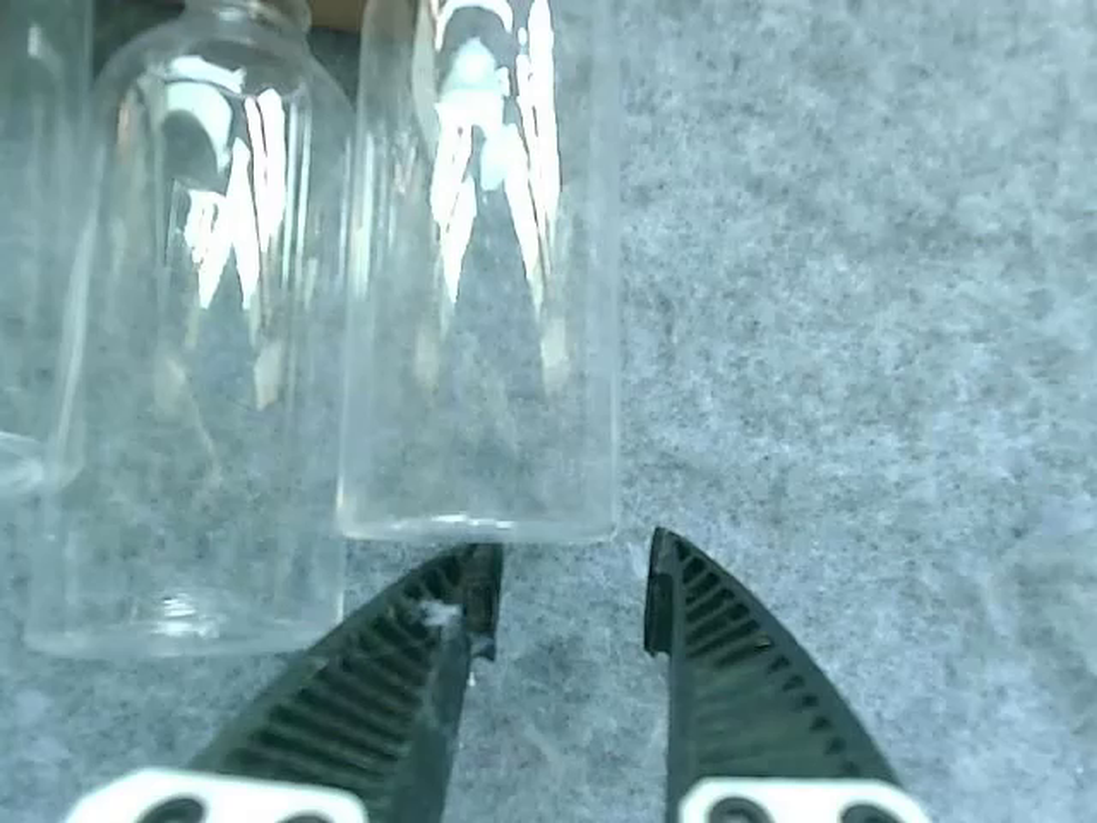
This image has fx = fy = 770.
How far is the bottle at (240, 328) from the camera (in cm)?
13.8
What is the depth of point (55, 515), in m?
0.136
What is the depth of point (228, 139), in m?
0.145
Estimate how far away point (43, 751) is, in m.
0.130
